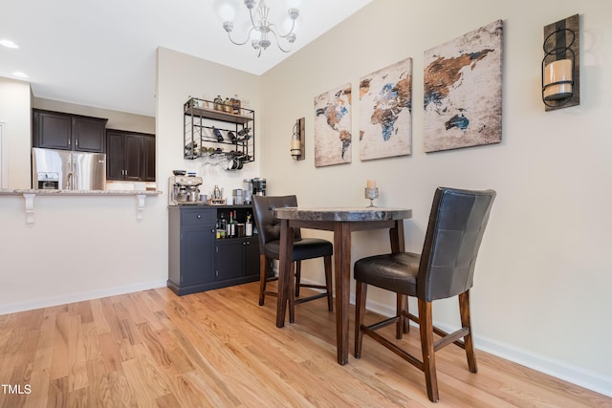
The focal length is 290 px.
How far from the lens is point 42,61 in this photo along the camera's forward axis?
140 inches

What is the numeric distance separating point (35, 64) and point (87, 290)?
9.81 ft

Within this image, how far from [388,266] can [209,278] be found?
212cm

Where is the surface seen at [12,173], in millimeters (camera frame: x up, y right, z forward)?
(430, -4115, 4109)

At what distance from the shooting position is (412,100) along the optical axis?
2.18 meters

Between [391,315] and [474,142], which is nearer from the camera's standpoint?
[474,142]

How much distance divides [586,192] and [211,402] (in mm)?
2059

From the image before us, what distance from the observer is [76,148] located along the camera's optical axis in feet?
15.6

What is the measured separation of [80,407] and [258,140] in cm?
315

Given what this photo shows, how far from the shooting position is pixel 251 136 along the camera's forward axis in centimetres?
384

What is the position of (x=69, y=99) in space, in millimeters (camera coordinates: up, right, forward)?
(1747, -3967, 4906)

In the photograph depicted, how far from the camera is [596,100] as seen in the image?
1.42 metres

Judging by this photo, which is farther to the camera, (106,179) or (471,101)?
(106,179)

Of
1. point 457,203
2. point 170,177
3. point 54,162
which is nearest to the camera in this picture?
point 457,203

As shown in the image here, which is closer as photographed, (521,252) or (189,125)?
(521,252)

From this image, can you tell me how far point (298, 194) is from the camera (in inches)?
129

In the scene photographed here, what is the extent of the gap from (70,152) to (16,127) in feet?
2.28

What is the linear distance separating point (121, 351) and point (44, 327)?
0.88 metres

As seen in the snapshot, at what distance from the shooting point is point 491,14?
1759mm

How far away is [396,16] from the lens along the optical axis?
2.29 metres

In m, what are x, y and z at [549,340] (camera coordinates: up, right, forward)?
(-0.73, 1.29, 1.56)

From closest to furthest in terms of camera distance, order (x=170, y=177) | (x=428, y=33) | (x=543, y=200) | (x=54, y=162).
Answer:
(x=543, y=200)
(x=428, y=33)
(x=170, y=177)
(x=54, y=162)

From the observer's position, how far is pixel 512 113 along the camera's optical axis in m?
1.68
